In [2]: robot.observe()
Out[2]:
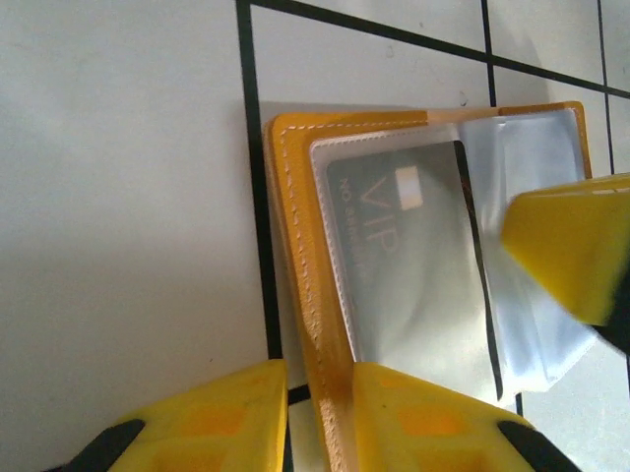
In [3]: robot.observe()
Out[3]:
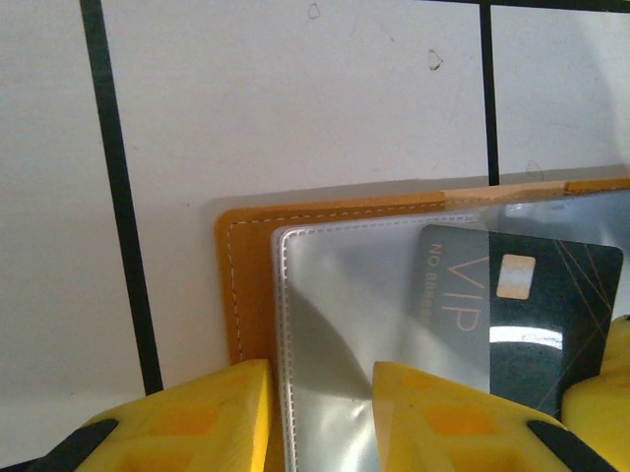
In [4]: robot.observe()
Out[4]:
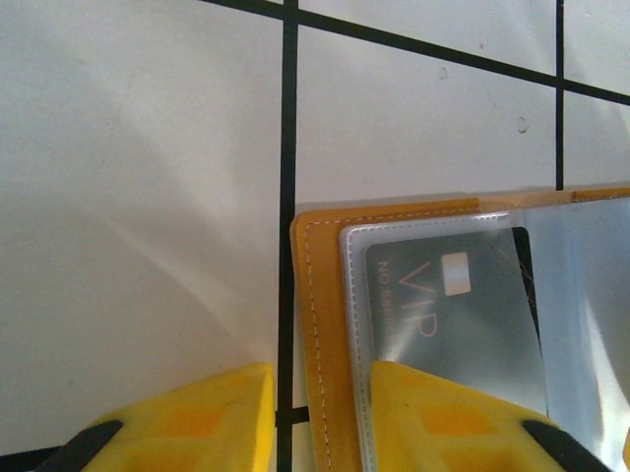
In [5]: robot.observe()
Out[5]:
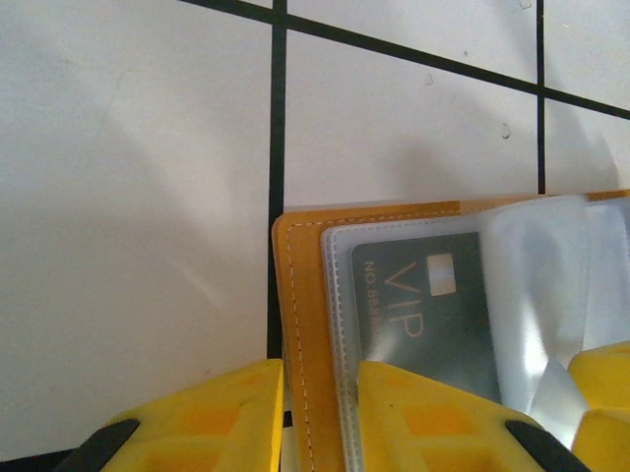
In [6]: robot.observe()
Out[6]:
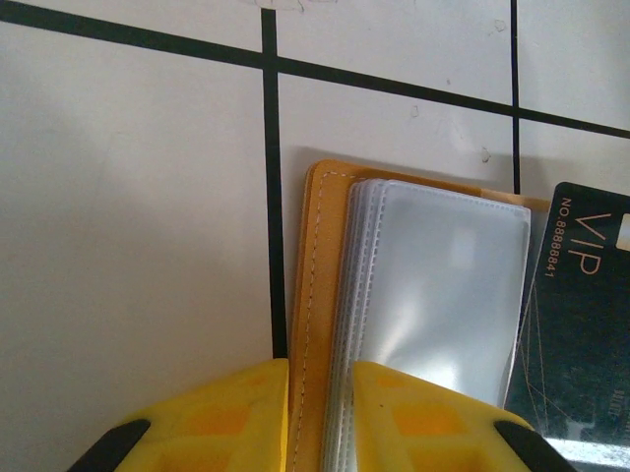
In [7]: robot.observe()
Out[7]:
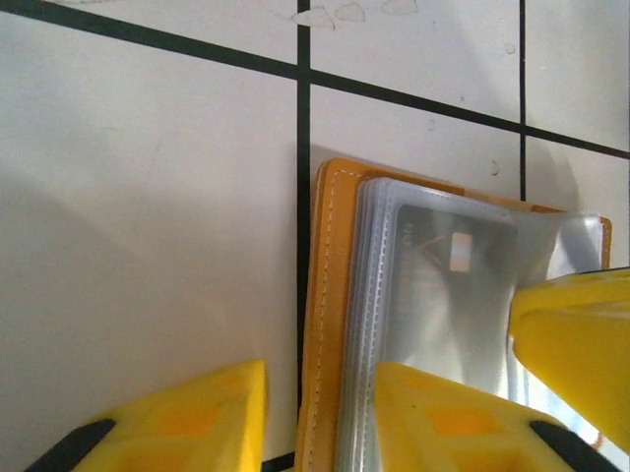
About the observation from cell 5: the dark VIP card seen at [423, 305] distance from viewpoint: 4.0 inches
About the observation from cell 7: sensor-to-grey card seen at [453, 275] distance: 4.4 inches
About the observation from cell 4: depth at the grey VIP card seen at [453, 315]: 4.3 inches
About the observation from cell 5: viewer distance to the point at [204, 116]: 3.5 inches
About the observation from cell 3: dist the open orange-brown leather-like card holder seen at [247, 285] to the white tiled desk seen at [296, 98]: 1.8 inches
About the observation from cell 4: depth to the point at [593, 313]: 5.2 inches
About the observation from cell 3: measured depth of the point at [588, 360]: 4.1 inches
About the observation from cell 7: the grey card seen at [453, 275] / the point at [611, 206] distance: 5.4 inches
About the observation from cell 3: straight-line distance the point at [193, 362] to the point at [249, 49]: 2.9 inches
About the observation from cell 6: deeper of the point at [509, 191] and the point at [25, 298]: The point at [509, 191]
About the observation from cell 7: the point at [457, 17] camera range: 5.2 inches
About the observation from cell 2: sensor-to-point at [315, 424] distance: 3.9 inches
